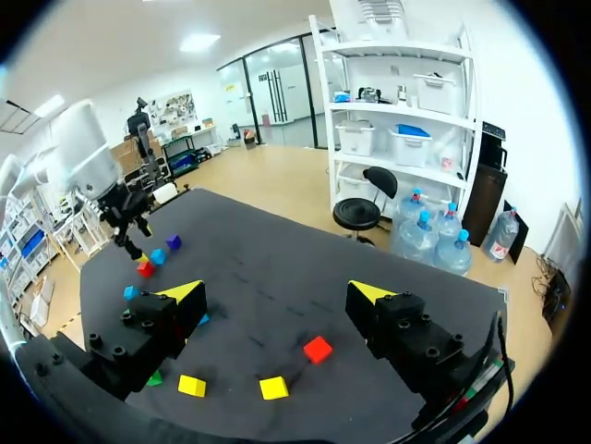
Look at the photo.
Checking: how far is the spot at pixel (290,300) from my camera right now, in centimeters? Answer: 33.1cm
Say the depth of the spot at pixel (283,267). Give it in centimeters. Answer: 39.8cm
At what distance from the camera does the spot at pixel (252,111) appear, in centimeters? Answer: 372.4cm
How far does the spot at pixel (416,324) lie from the point of view of this shot, in centimeters? Answer: 5.4cm
Which one is deeper in the image, the spot at pixel (253,288) or the spot at pixel (186,170)? Answer: the spot at pixel (186,170)
Tell me the distance between the camera and the spot at pixel (187,327). Give it in centimeters. Answer: 7.6cm
How far apart are the spot at pixel (290,300) and the spot at pixel (186,170) in real space, point to point, in centimeters? Answer: 370.4cm
